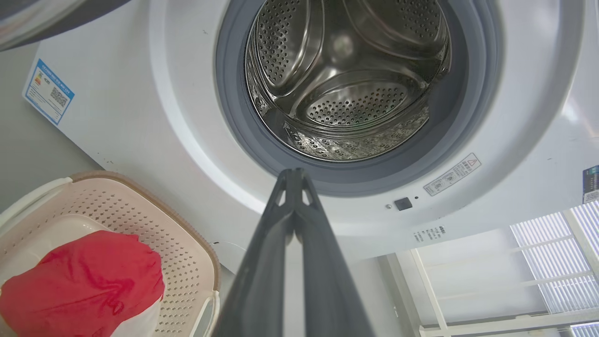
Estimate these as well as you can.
Estimate the camera's range to pixel (166, 150). -> 0.385 m
Tell me which of pixel (516, 124) and pixel (416, 61) is more distant from the lens. -> pixel (416, 61)
Tell me which of pixel (215, 126) and pixel (315, 52) is more distant from the lens. -> pixel (315, 52)
From where this photo was taken, how far away is pixel (191, 243)? -> 0.429 m
What depth would a depth sensor at the camera report for pixel (152, 316)? -> 0.408 m
